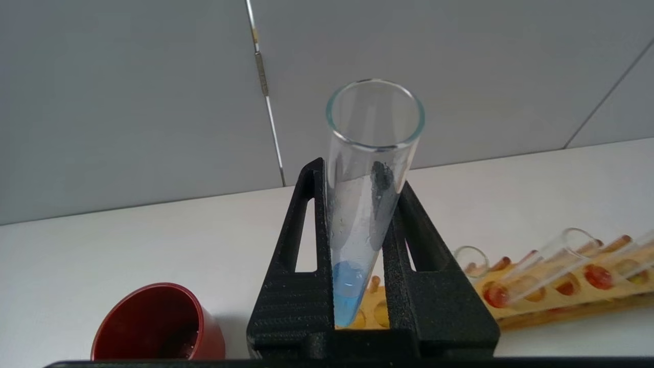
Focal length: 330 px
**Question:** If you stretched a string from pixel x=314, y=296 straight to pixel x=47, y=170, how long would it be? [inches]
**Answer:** about 16.5 inches

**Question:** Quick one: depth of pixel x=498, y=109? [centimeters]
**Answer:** about 39.6 centimeters

